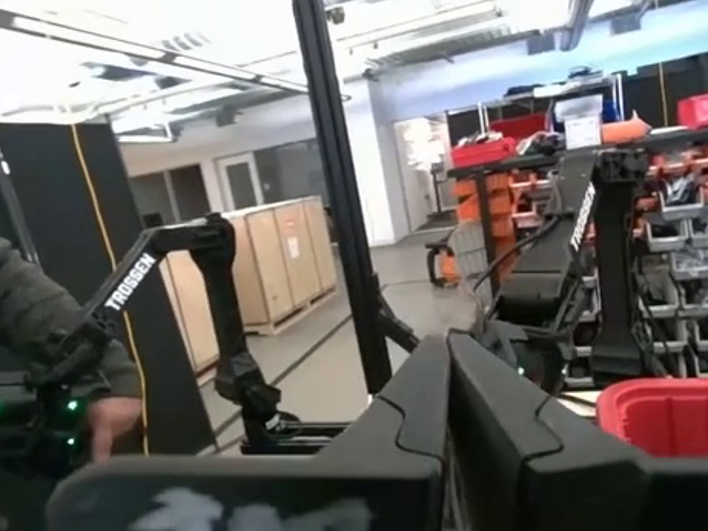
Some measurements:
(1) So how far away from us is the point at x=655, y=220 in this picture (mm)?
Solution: Estimated at 1926 millimetres.
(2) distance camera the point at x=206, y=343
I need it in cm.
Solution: Looks like 354.6 centimetres.
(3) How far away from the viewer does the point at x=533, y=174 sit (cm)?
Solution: Estimated at 230.3 centimetres.
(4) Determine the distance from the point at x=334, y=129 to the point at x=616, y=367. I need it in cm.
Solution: It's about 49.9 centimetres.
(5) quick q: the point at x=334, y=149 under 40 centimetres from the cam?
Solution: nope
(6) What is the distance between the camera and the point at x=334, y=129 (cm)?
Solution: Maybe 67.9 centimetres.
